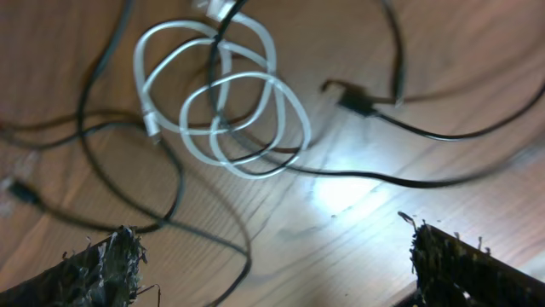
Relative to the gripper, the small black plug @ (x=354, y=101) is on the right.
